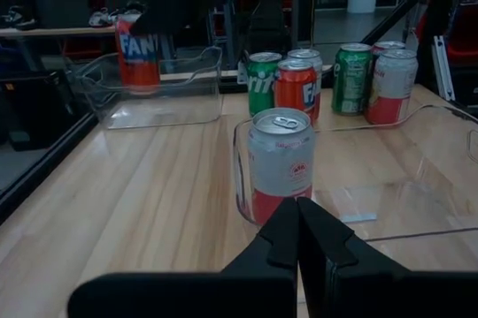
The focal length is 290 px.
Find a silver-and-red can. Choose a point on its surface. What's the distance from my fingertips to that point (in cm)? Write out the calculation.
Where the fingertips would meet: at (292, 211), depth ≈ 11.0 cm
Silver-and-red can: at (282, 133), depth ≈ 25.2 cm
Ahead = object depth − fingertip depth = 25.2 − 11.0 = 14.2 cm
Right of the fingertips ≈ 0.5 cm
Down from the fingertips ≈ -4.4 cm
Distance = √(ahead² + right² + down²) = √(14.2² + 0.5² + (-4.4)²) = 14.9 cm
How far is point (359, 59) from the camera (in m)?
0.50
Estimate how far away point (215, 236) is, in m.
0.32
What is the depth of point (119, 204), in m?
0.37
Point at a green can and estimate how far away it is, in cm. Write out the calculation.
Pixel: (353, 60)
Opposite edges: (347, 115), (355, 44)
Span in the image = √((355 − 347)² + (115 − 44)²) = 71 px
Actual span ≈ 12.8 cm
Depth = focal length × actual span ÷ span in the image = 290 × 12.8 ÷ 71 = 52.3 cm
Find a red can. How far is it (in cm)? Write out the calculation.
Pixel: (138, 65)
Opposite edges: (118, 54), (156, 53)
Span in the image = √((156 − 118)² + (54 − 53)²) = 38 px
Actual span ≈ 6.2 cm
Depth = focal length × actual span ÷ span in the image = 290 × 6.2 ÷ 38 = 47.3 cm
